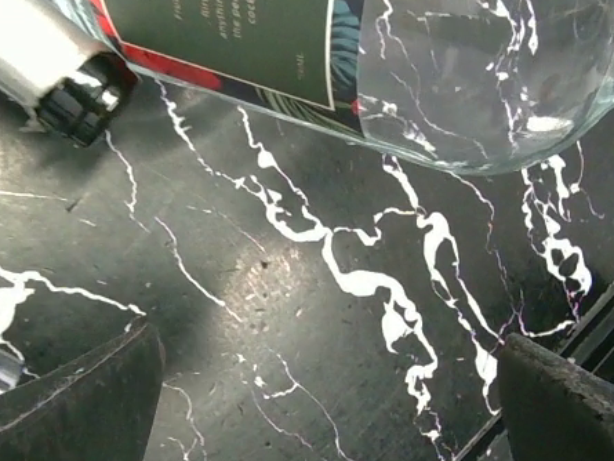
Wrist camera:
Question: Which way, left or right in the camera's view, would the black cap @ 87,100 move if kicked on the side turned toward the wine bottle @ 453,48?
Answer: left

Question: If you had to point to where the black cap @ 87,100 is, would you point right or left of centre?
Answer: left

